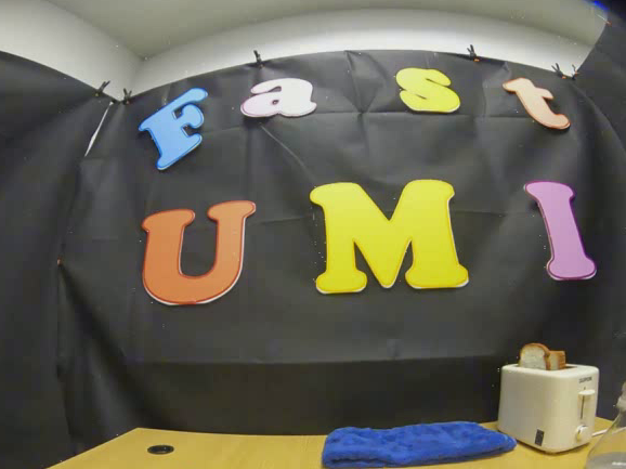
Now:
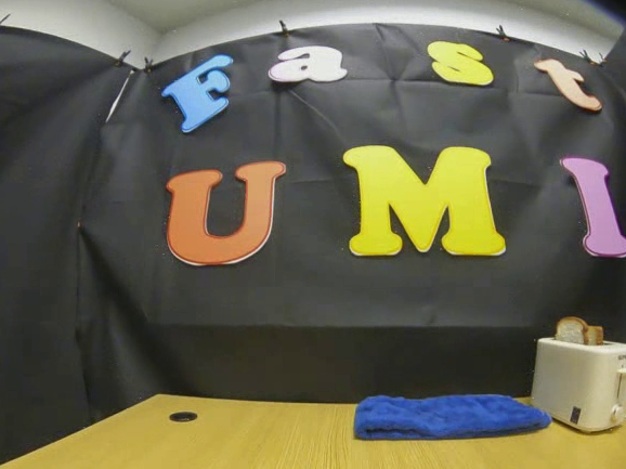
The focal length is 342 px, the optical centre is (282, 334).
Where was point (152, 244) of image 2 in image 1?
[129, 283]
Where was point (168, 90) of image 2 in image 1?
[145, 124]
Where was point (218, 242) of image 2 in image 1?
[191, 282]
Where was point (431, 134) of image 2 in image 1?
[396, 168]
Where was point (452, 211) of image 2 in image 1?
[415, 246]
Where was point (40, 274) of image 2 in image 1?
[22, 310]
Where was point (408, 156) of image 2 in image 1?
[373, 192]
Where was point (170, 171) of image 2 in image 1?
[146, 209]
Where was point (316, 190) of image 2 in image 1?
[285, 228]
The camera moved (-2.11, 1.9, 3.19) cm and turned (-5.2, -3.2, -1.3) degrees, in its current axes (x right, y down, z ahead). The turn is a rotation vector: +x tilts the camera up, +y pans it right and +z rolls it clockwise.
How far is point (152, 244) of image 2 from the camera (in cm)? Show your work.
In image 1: (129, 283)
Lens distortion: too large to triangulate
Depth ≈ 72.6 cm
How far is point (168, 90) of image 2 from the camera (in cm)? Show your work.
In image 1: (145, 124)
Lens distortion: too large to triangulate
Depth ≈ 74.0 cm
